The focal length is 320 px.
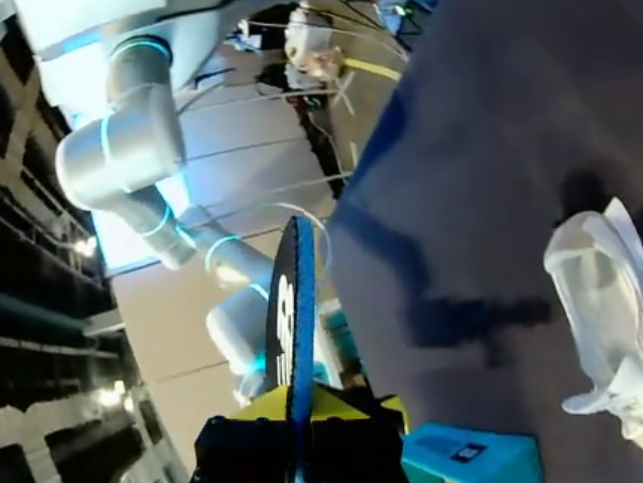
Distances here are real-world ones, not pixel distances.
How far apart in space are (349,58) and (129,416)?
6.415 m

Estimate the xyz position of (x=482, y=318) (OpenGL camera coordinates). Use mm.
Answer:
(263, -119, -454)

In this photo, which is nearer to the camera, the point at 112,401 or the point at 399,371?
the point at 399,371

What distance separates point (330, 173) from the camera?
102.89 inches

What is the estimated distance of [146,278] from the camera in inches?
76.40

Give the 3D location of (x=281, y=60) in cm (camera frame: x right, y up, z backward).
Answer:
(-33.8, 165.6, -251.7)

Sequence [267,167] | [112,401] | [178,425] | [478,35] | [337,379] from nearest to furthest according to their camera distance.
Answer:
1. [478,35]
2. [337,379]
3. [178,425]
4. [267,167]
5. [112,401]

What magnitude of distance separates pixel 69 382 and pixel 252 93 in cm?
519.3

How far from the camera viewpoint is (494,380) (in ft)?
1.445

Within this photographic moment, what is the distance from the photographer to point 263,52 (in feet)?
8.004

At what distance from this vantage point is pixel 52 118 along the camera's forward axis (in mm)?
4047

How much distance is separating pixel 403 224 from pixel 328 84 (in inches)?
81.58

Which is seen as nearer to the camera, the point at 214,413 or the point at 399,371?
the point at 399,371

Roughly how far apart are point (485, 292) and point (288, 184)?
222.3cm

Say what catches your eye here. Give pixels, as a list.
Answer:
- insole [297,318]
- shoe [618,327]

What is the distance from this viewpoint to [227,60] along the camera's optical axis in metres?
2.441

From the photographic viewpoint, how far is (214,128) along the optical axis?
2510mm

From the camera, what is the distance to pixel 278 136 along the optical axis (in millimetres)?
2664
